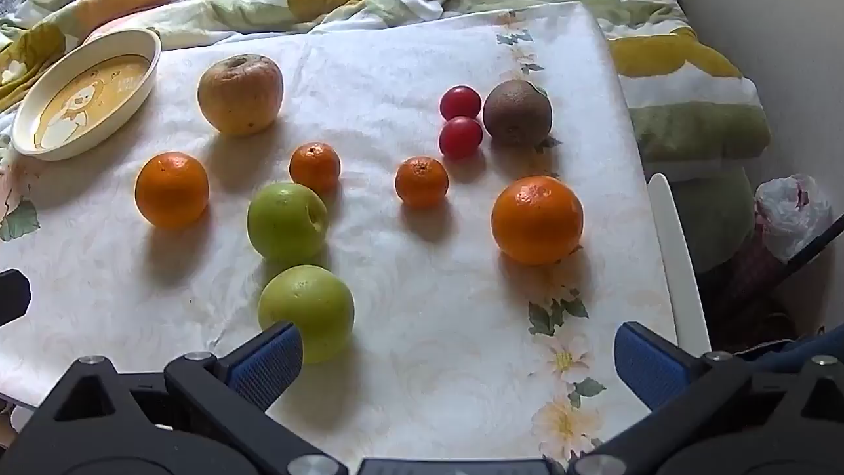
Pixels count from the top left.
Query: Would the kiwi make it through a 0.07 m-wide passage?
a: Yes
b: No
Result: a
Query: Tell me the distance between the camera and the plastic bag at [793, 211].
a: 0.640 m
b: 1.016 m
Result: a
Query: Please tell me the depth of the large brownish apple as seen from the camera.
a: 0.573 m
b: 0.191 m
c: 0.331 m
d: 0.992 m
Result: c
